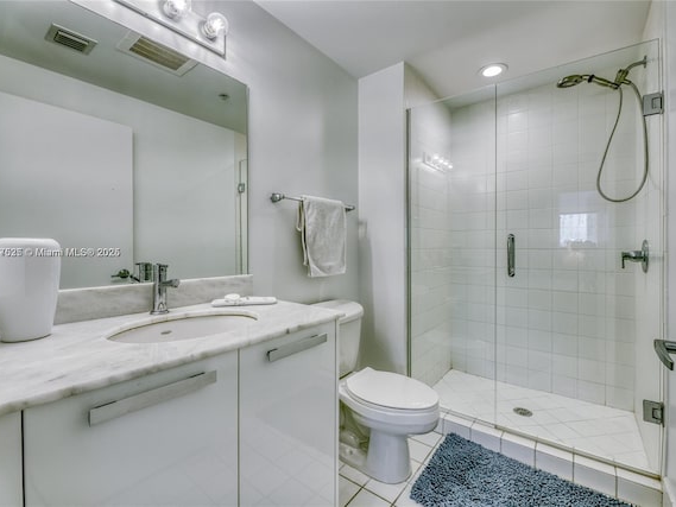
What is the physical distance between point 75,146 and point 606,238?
106 inches

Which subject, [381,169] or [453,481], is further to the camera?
[381,169]

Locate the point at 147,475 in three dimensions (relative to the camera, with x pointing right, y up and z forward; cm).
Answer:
(-39, -45, 65)

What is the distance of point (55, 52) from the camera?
102 cm

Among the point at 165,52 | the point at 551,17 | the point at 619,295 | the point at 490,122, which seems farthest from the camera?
the point at 490,122

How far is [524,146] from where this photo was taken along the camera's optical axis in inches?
87.9

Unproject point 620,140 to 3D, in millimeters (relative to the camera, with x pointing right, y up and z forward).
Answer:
(1737, 692, 1866)

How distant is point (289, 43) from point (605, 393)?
288cm

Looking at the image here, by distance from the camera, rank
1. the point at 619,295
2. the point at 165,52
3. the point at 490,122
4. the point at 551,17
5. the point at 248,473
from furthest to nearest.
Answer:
the point at 490,122 → the point at 619,295 → the point at 551,17 → the point at 165,52 → the point at 248,473

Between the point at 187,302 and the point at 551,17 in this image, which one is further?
the point at 551,17

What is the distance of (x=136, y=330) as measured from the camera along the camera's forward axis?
40.4 inches

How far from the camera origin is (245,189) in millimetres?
1497

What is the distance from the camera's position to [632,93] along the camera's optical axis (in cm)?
175

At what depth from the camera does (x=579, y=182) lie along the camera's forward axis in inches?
79.7

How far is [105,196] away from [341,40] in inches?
58.9

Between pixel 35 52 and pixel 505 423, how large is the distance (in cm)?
257

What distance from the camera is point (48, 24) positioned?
101cm

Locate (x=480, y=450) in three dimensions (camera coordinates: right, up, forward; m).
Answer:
(0.76, -1.04, 1.64)

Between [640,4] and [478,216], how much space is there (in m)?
1.35

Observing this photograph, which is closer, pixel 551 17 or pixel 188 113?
pixel 188 113

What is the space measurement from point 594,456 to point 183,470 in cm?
179

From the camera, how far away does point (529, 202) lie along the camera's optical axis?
221 centimetres

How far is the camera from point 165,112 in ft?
4.15
